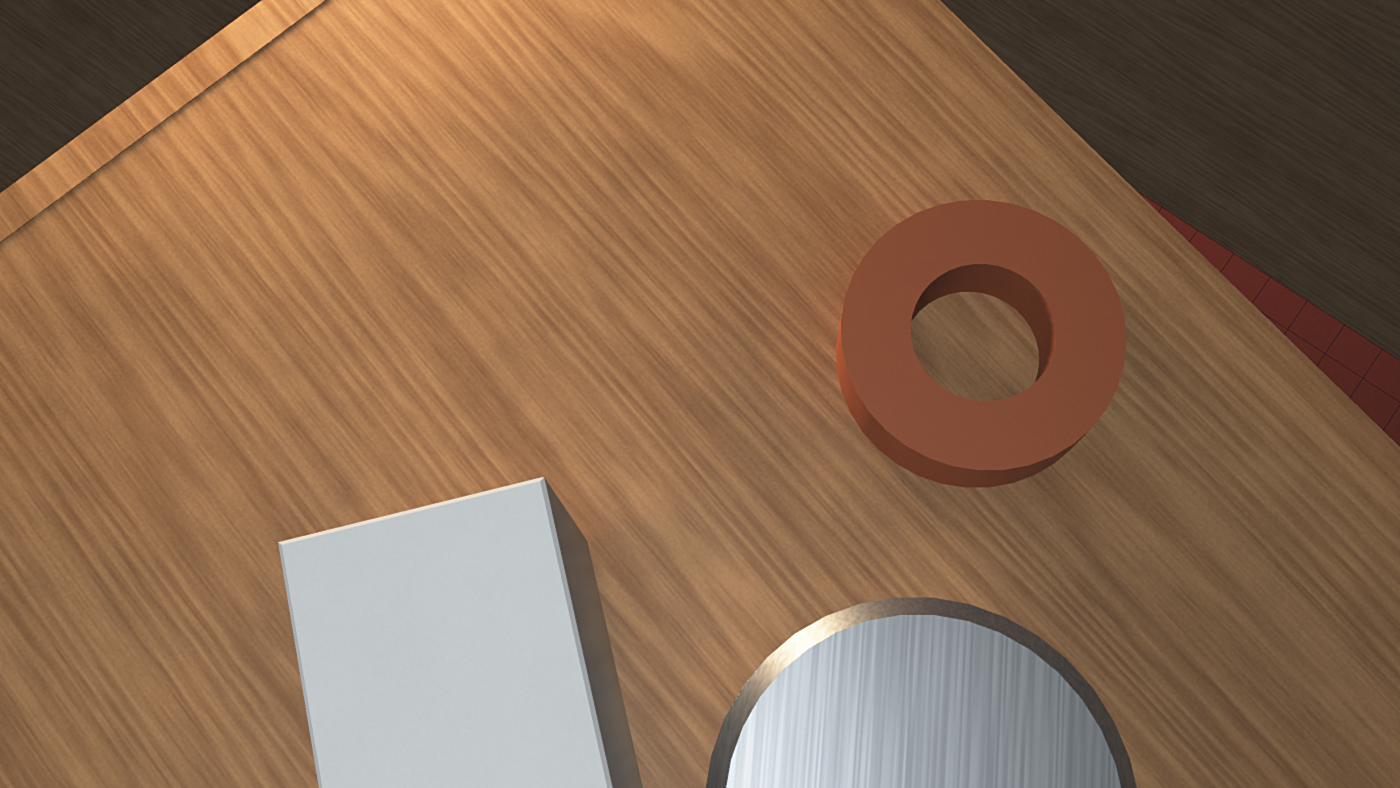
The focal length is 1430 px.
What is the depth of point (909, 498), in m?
0.327
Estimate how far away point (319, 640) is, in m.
0.250
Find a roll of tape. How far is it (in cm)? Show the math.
Position in the image: (1012, 274)
Endpoints: (874, 444), (1079, 239)
Span in the image = √((1079 − 874)² + (444 − 239)²) = 290 px
Real span ≈ 6.6 cm
Distance = focal length × real span ÷ span in the image = 1430 × 6.6 ÷ 290 = 32.5 cm
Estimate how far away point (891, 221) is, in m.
0.345
